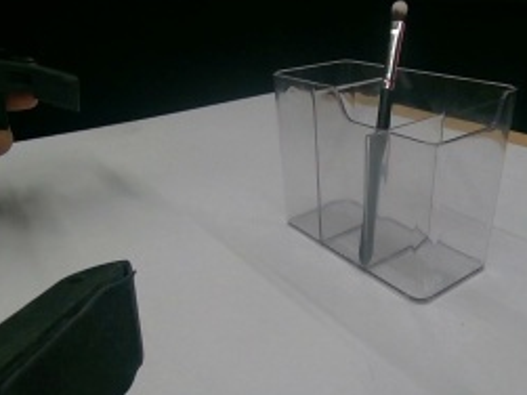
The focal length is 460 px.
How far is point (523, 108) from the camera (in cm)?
150.4
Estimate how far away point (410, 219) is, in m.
0.220
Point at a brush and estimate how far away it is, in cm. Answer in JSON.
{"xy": [381, 141], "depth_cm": 21.6}
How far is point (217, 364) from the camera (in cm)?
20.7
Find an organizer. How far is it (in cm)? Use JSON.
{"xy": [393, 173], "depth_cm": 21.7}
